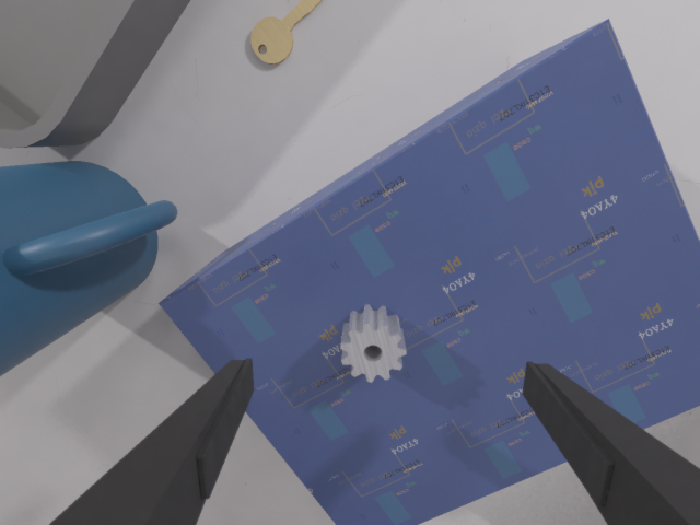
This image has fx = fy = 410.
how far apart the key seen at [279, 33] and the gear seen at [372, 336]
Answer in a sentence.
=> The segment joining the key seen at [279, 33] and the gear seen at [372, 336] has a length of 14.1 cm.
Give an estimate of the distance between the box seen at [471, 289] and the mug seen at [78, 282]. Answer in a sentence.
=> distance from the box seen at [471, 289] to the mug seen at [78, 282] is roughly 14.7 cm
Give me the depth of the mug seen at [78, 282]. Answer in a sentence.
=> From the look of it, the mug seen at [78, 282] is 15.8 cm from the camera.
From this vantage point, how far off is the gear seen at [372, 336]? Answer in a sentence.
=> The depth of the gear seen at [372, 336] is 13.2 cm.
Tell me which of the key seen at [279, 33] and the box seen at [471, 289] is more distant from the lens. Answer in a sentence.
=> Of the key seen at [279, 33] and the box seen at [471, 289], the one farther from the camera is the key.
